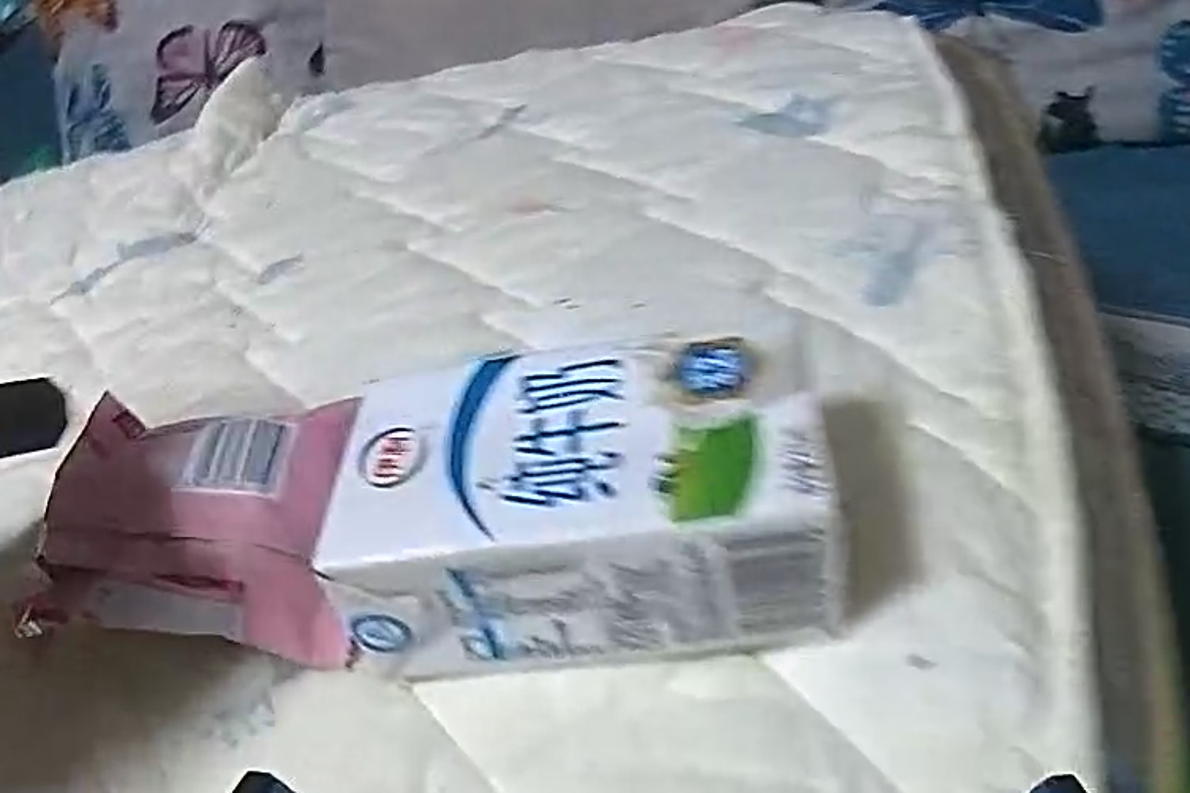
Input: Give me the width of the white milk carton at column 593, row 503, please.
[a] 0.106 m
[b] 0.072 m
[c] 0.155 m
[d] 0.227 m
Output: b
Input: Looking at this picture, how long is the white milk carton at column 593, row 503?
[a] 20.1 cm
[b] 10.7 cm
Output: b
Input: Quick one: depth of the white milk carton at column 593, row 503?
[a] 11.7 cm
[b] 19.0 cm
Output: b
